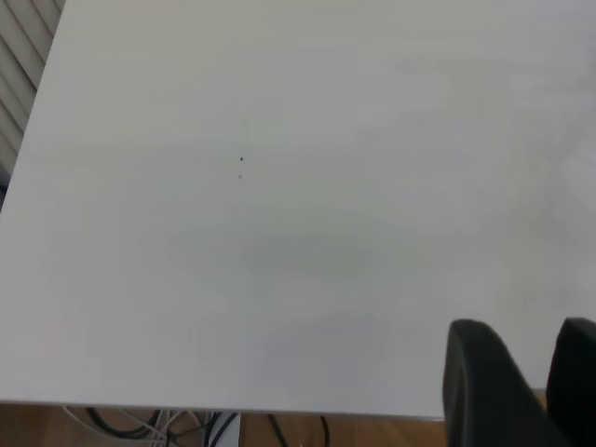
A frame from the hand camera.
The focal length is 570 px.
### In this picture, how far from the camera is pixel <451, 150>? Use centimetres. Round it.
Approximately 55 cm.

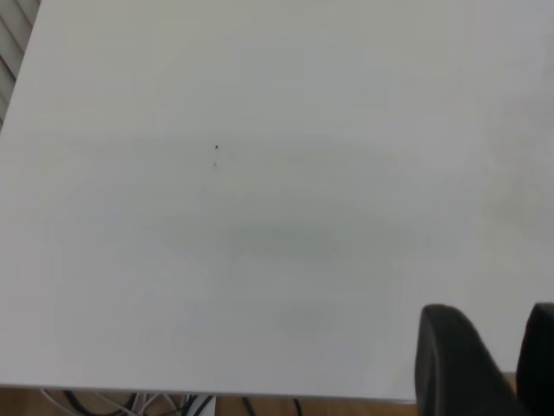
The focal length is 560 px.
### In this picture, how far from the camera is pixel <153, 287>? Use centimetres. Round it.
Approximately 49 cm.

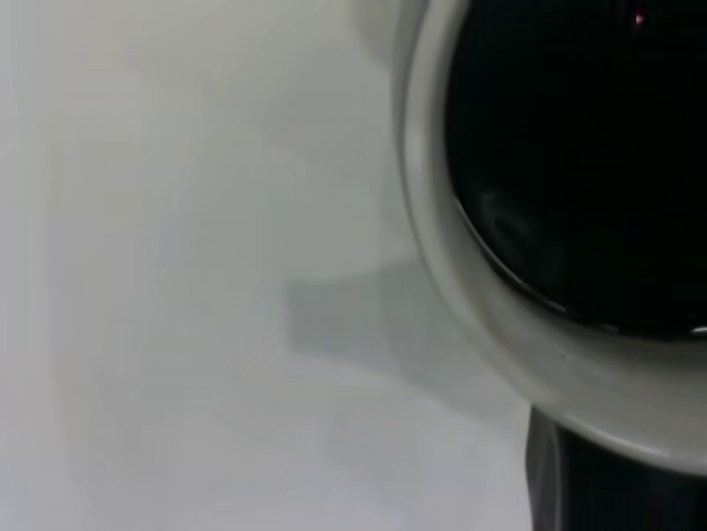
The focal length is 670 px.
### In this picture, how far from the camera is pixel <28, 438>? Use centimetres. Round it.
Approximately 24 cm.

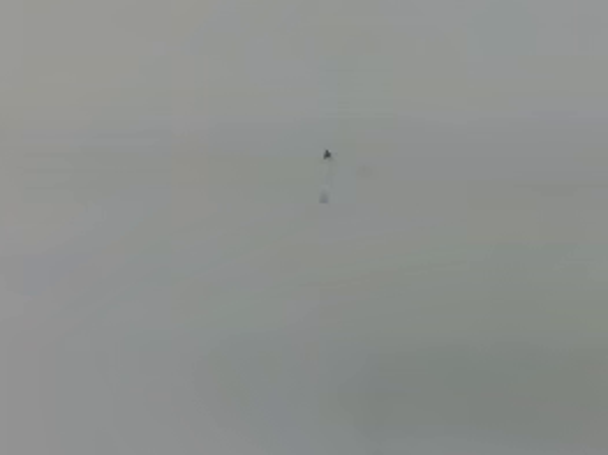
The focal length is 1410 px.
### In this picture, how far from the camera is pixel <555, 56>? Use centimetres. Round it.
Approximately 57 cm.

